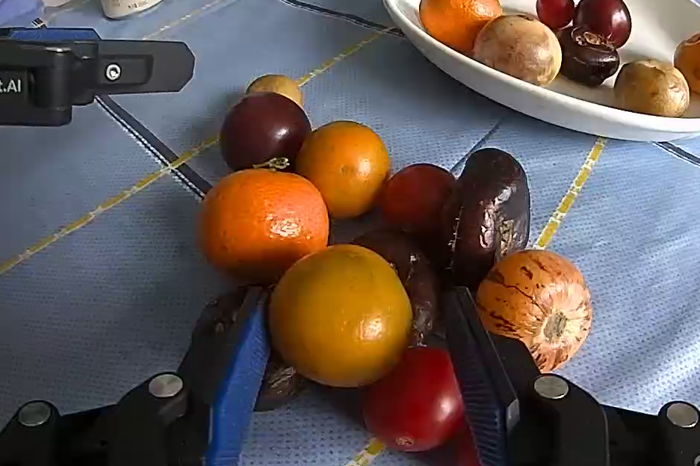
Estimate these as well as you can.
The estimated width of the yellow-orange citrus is 3.6 cm.
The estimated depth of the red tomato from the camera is 11.1 cm.
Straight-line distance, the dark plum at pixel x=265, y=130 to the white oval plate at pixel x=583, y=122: 13.9 cm.
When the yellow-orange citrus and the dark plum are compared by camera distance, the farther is the dark plum.
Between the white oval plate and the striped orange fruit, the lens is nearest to the striped orange fruit.
